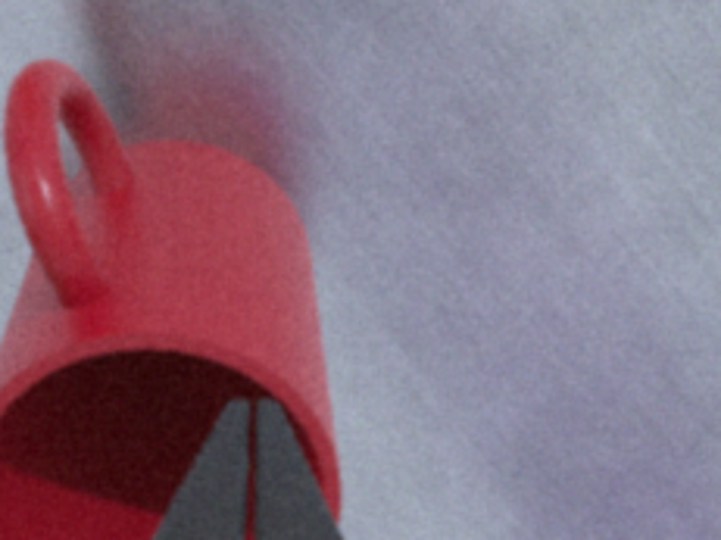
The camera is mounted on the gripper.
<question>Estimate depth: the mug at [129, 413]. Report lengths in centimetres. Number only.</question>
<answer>30.9</answer>
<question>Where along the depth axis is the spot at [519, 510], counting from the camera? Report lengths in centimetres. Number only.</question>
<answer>35.6</answer>
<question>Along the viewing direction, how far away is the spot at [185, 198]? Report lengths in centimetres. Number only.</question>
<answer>26.8</answer>
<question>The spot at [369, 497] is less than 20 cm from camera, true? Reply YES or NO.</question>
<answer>NO.</answer>
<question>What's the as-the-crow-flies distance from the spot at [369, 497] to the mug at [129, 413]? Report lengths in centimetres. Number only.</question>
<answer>7.7</answer>
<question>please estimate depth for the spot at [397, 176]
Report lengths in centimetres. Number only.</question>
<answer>31.1</answer>
